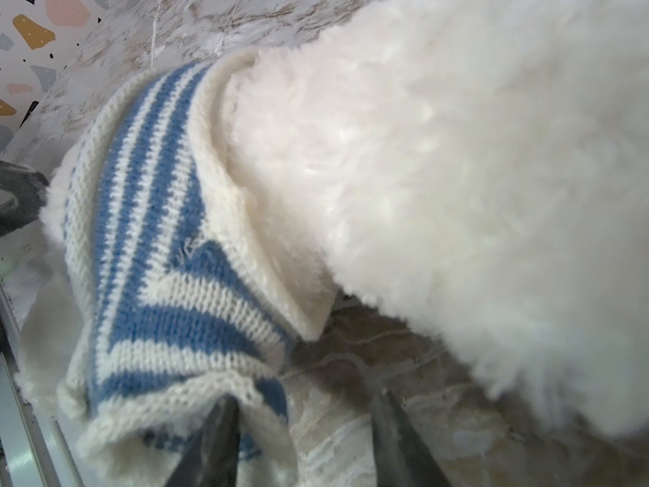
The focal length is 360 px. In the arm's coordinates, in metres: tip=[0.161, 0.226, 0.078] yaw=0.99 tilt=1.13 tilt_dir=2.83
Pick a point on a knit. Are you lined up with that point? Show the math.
Knit: pixel (186, 338)
Spot straight below the gripper: (301, 408)
Error right in the picture: about -0.020 m
Error up in the picture: about 0.013 m
Picture right, in the arm's axes = (cos(yaw), sin(yaw)) = (cos(0.99), sin(0.99)) = (0.549, 0.836)
Picture up, in the arm's axes = (-sin(yaw), cos(yaw)) = (-0.836, 0.549)
Move = error right * picture right + error up * picture up = -0.020 * (0.549, 0.836) + 0.013 * (-0.836, 0.549) = (-0.022, -0.010) m
Goal = tip + move = (0.161, 0.226) + (-0.022, -0.010) = (0.139, 0.216) m
Length of the move = sqrt((-0.022)^2 + (-0.010)^2) = 0.024 m
Lined up (within 0.02 m)? 0.024 >= 0.02, so no
